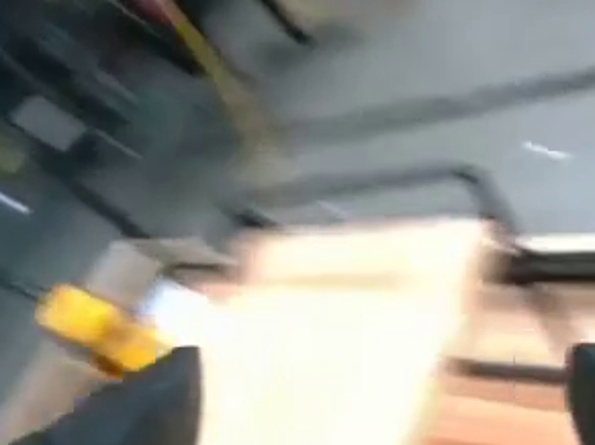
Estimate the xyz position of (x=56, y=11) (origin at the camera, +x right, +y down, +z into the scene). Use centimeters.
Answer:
(-106.5, -93.5, 303.8)

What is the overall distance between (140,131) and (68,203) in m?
0.573

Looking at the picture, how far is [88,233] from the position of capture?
3311mm

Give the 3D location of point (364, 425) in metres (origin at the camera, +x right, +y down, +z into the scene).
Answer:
(0.031, 0.092, 0.294)

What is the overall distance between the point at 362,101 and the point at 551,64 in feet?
2.539

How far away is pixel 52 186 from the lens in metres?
3.361

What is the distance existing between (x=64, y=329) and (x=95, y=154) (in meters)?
3.168

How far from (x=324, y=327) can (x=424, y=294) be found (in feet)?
0.200

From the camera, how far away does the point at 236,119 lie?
10.671ft

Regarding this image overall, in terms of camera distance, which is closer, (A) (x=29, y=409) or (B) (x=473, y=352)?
(B) (x=473, y=352)

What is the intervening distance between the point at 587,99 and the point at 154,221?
1934mm

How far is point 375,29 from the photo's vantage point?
2984 millimetres

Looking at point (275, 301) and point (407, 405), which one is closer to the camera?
point (407, 405)

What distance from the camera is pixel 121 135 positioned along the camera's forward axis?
144.18 inches

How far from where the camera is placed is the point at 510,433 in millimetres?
406

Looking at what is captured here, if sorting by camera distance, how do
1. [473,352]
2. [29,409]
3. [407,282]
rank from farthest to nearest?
[29,409], [473,352], [407,282]

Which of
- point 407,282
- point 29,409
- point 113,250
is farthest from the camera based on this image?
point 113,250

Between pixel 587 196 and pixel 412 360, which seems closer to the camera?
pixel 412 360

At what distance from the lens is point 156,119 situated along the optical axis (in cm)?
375.1

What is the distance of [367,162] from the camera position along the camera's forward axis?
2335 mm

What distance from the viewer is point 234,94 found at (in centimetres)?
346.8

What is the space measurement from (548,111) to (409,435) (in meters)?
1.824

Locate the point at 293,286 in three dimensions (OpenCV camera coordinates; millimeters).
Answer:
(-2, 39, 394)
